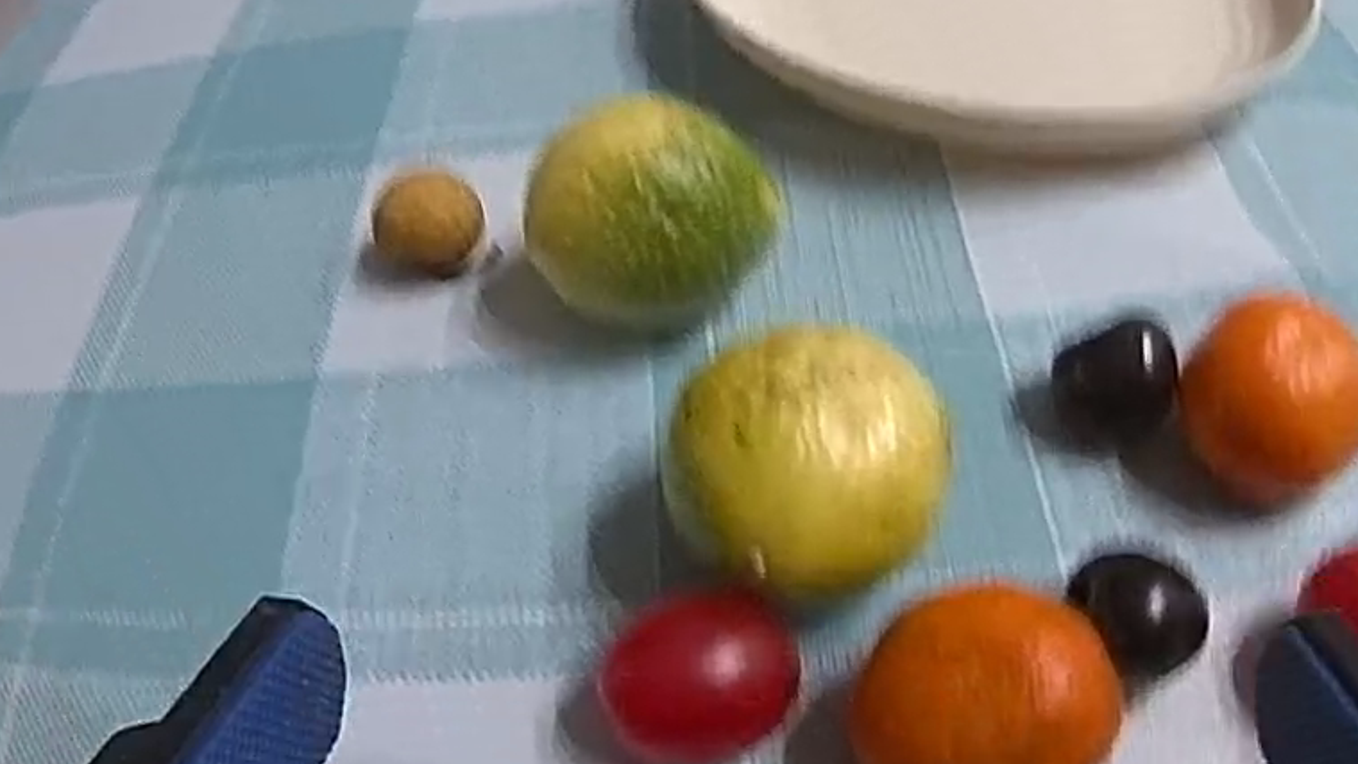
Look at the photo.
If y coordinates were measured upward from the bottom edge of the photo, which of the green-yellow citrus or the yellow fruit at (x=804, y=460) would have the larger y?
The green-yellow citrus

Pushing a blind up over this picture from the bottom, which disappears first: the green-yellow citrus or the yellow fruit at (x=804, y=460)?
The yellow fruit

